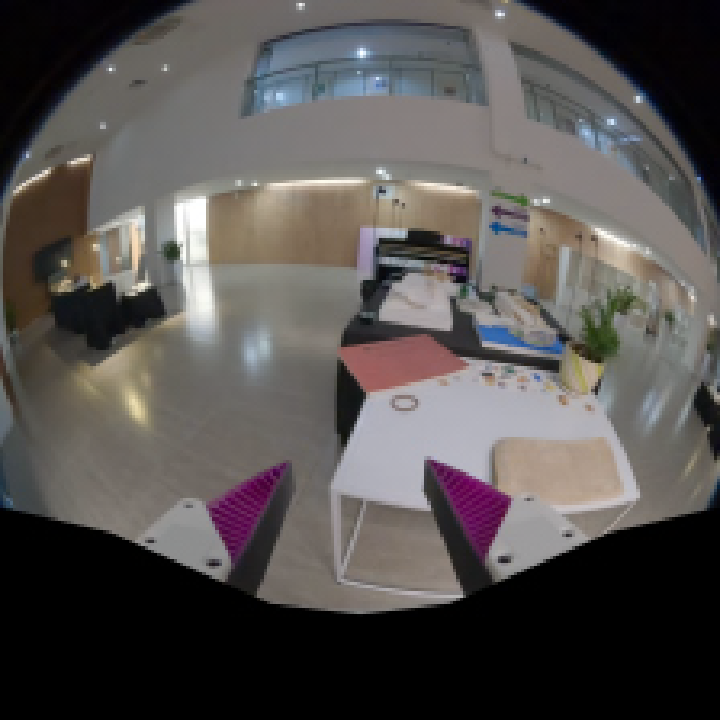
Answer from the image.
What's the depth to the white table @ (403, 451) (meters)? 0.576m
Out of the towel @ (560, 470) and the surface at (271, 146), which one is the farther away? The surface at (271, 146)
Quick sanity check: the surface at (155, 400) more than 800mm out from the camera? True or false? True
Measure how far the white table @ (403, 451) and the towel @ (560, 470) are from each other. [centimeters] 38.7cm
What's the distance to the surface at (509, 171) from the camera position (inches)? 106.4in
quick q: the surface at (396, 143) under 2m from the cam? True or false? False
